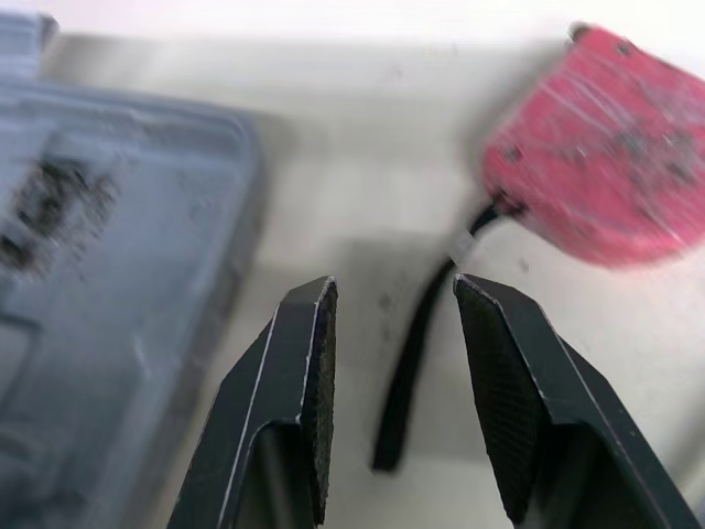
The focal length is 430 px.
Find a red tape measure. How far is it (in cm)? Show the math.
Position in the image: (600, 154)
Edges: (563, 250), (664, 62)
Size in the image = sqrt((664 - 563)^2 + (250 - 62)^2) = 213 px
Actual size ≈ 5.7 cm
Distance from the camera = focal length * actual size / size in the image = 430 * 5.7 / 213 = 11.5 cm
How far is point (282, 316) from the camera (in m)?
0.074
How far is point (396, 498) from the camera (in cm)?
9.5
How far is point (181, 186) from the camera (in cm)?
12.9
